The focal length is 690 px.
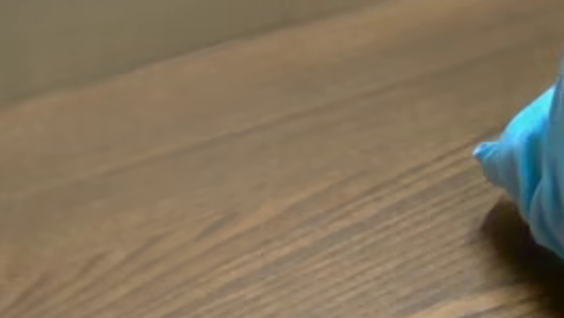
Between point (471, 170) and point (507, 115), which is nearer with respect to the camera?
point (471, 170)

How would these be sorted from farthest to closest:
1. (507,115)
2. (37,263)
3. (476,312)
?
1. (507,115)
2. (37,263)
3. (476,312)

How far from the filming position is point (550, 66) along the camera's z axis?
51.6 cm

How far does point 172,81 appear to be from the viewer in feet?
1.918

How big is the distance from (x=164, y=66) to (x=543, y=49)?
0.319 meters

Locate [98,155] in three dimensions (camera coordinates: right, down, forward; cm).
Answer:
(-13.4, -0.3, 49.9)

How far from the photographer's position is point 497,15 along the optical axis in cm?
60.1

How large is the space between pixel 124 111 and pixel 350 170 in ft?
0.686

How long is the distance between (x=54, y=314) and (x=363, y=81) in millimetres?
289

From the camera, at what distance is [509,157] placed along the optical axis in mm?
316

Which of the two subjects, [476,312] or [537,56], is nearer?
[476,312]

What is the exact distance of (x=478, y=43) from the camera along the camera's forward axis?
563mm

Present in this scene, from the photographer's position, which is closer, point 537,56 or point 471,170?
point 471,170

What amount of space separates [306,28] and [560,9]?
0.223 m

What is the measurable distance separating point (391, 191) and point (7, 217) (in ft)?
0.809

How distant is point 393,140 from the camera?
462 millimetres

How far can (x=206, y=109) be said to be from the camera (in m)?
0.533

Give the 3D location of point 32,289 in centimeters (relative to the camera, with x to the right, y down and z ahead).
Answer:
(-13.9, 7.2, 38.5)

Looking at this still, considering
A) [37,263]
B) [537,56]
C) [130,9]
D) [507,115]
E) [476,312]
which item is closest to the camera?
[476,312]

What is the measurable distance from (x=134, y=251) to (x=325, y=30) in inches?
12.16

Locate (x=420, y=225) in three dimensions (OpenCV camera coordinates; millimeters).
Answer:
(76, 36, 386)

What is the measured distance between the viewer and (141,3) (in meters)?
0.593

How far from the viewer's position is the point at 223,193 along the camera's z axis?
437 mm
